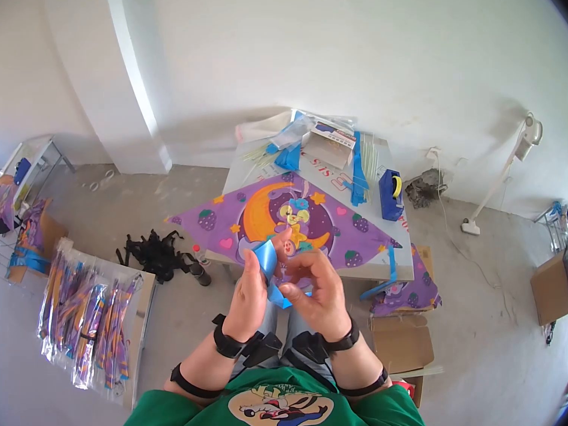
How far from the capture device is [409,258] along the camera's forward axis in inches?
31.27

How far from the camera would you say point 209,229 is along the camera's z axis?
2.625 ft

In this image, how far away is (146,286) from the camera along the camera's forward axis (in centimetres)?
96.3

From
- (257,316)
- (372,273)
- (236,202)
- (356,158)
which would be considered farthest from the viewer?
(356,158)

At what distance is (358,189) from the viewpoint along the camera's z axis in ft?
3.069

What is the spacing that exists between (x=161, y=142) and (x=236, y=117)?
1.595 feet

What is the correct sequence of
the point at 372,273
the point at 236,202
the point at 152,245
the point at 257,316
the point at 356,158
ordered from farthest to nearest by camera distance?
1. the point at 152,245
2. the point at 356,158
3. the point at 236,202
4. the point at 372,273
5. the point at 257,316

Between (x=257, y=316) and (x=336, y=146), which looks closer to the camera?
(x=257, y=316)

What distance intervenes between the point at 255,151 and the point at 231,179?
0.177m

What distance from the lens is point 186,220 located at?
820mm

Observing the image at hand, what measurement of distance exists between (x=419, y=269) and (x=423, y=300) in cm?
17.8

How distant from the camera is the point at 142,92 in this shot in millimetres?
932

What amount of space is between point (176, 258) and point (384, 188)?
1078 millimetres

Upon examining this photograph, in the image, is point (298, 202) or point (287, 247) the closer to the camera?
point (287, 247)

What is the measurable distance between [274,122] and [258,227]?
0.544 metres

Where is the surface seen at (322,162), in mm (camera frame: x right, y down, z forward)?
(171, -223, 1002)

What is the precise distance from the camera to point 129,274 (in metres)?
0.958

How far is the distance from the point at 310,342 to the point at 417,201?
151.1 centimetres

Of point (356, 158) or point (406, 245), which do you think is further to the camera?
point (356, 158)

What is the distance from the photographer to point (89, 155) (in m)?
1.326

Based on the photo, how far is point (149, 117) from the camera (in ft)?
3.438

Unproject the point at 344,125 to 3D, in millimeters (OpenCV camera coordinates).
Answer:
(320, -453, 1111)

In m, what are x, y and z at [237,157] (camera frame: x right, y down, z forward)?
(-0.203, -0.244, 0.971)
